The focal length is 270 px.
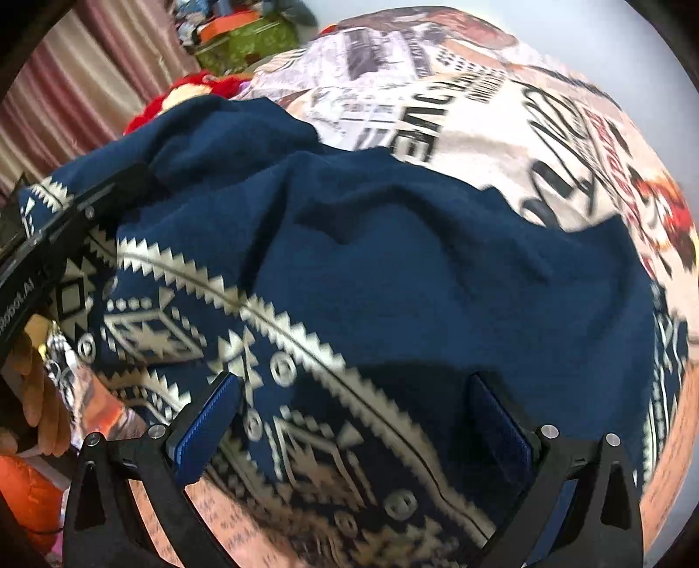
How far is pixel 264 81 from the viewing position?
1.104 feet

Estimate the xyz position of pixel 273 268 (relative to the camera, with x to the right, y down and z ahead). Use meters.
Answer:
(-0.039, -0.013, 0.128)

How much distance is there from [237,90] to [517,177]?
0.57 metres

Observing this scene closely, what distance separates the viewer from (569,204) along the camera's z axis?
15.1cm

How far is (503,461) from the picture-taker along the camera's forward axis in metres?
0.07

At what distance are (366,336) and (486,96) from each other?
0.26m

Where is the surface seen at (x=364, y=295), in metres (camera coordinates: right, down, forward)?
(0.005, 0.000, 0.119)

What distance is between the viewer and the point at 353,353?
10.8cm

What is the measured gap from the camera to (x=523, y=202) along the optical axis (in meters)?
0.17

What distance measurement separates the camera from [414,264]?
0.12m

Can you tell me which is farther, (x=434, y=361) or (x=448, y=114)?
(x=448, y=114)

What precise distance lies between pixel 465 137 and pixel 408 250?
140 millimetres

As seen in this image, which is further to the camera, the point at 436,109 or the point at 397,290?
the point at 436,109

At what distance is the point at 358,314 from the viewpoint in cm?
11.6

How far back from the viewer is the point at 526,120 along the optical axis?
0.531 feet

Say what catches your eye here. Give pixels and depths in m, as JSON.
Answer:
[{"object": "bed", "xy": [503, 144], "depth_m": 0.169}]

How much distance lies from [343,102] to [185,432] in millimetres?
311

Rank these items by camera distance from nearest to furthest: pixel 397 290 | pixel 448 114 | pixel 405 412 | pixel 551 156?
pixel 405 412, pixel 397 290, pixel 551 156, pixel 448 114
